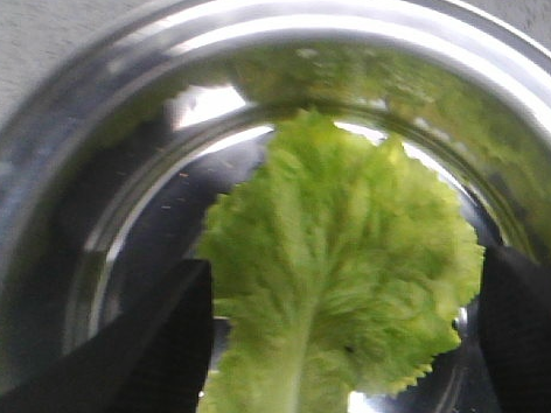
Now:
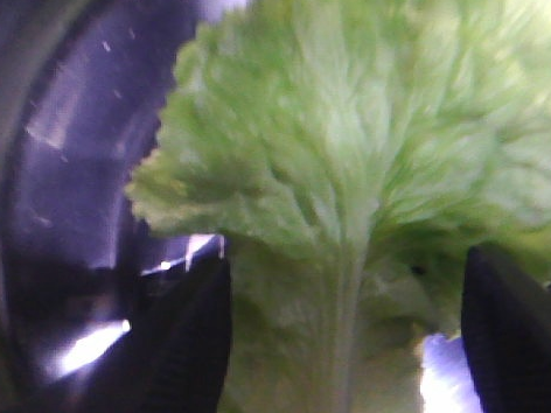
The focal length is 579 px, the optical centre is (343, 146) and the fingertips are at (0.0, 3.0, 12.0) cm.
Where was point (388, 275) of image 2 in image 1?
[324, 346]
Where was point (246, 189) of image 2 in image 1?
[242, 291]
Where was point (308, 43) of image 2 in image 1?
[280, 205]
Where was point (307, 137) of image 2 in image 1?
[278, 260]
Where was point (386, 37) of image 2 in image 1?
[325, 202]
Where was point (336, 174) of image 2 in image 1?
[294, 282]
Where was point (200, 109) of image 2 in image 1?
[218, 244]
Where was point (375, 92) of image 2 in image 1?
[318, 234]
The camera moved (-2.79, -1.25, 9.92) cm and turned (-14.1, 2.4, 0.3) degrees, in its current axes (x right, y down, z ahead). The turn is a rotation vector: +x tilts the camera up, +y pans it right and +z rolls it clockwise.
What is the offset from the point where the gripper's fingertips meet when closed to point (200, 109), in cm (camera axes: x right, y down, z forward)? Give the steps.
Same point in image 1: (218, 244)
Lens distortion: small
Corrected for the turn = (218, 244) rotated by (14.1, -2.4, -0.3) degrees = (194, 101)
Disparity in y = 101 - 109 = -8 px, too small to triangulate
Depth by eye ≈ 11.7 cm
Right of the camera = (x - centre x) × depth / focal length = (200 - 343) × 11.7 / 579 = -2.9 cm
Down from the camera = (y - centre y) × depth / focal length = (109 - 146) × 11.7 / 579 = -0.7 cm
From the fingertips = (right, down, depth) - fingertips = (-2.9, -0.7, 11.7) - (0.0, 3.0, 12.0) = (-2.9, -3.7, -0.3) cm
Is that point where the fingertips would close? no
